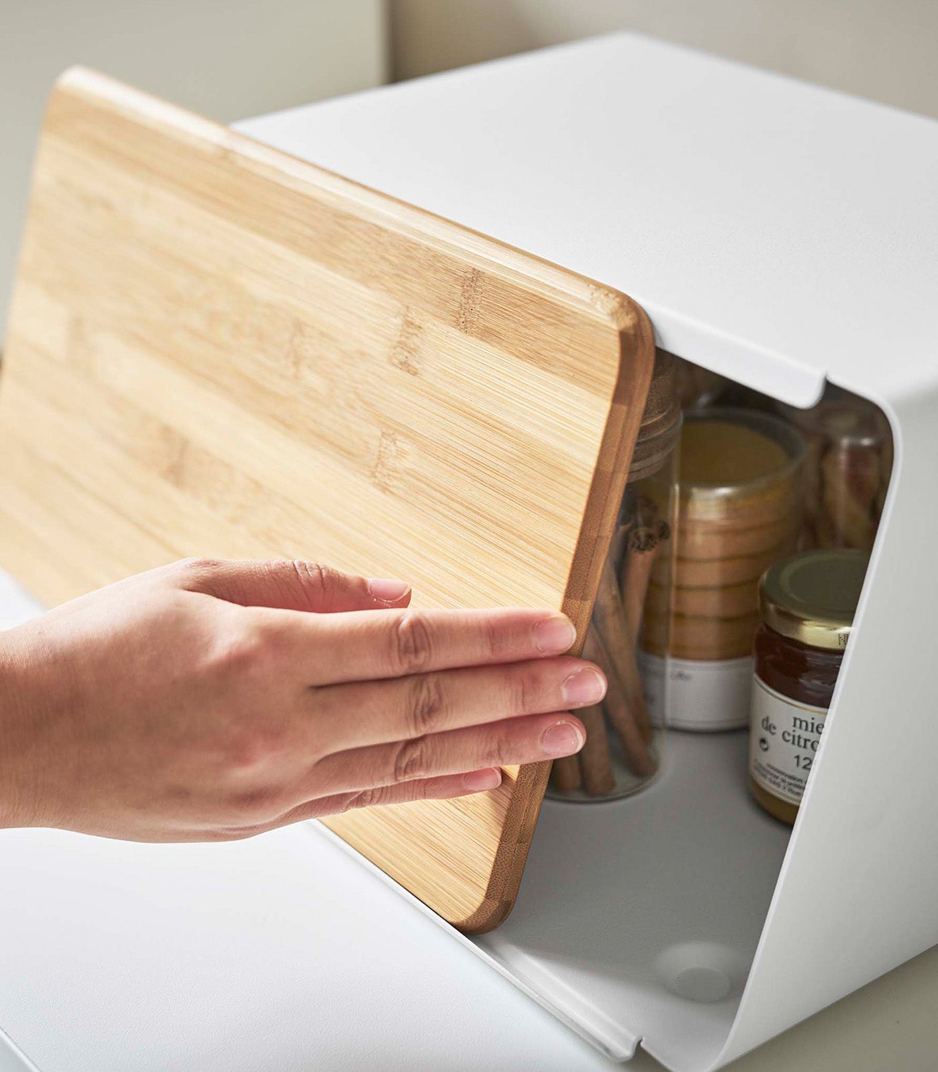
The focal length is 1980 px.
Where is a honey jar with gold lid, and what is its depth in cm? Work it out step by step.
Location: (798, 669)
Endpoints: (769, 811), (823, 551)
Apparent size = √((823 - 769)² + (811 - 551)²) = 266 px
True size ≈ 8.8 cm
Depth = focal length · true size / apparent size = 1980 · 8.8 / 266 = 65.5 cm
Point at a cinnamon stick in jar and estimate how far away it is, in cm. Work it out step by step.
Location: (621, 648)
Endpoints: (606, 562), (644, 740)
Apparent size = √((644 - 606)² + (740 - 562)²) = 182 px
True size ≈ 6.3 cm
Depth = focal length · true size / apparent size = 1980 · 6.3 / 182 = 68.5 cm
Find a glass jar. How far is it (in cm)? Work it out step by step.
Location: (622, 614)
Endpoints: (599, 798), (670, 354)
Apparent size = √((670 - 599)² + (798 - 354)²) = 450 px
True size ≈ 15.6 cm
Depth = focal length · true size / apparent size = 1980 · 15.6 / 450 = 68.6 cm
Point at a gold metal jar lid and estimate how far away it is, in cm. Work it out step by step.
Location: (814, 596)
Endpoints: (766, 623), (868, 563)
Apparent size = √((868 - 766)² + (623 - 563)²) = 118 px
True size ≈ 4.0 cm
Depth = focal length · true size / apparent size = 1980 · 4.0 / 118 = 67.1 cm
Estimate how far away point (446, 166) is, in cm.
72.4
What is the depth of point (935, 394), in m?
0.54
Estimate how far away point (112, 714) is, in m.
0.57
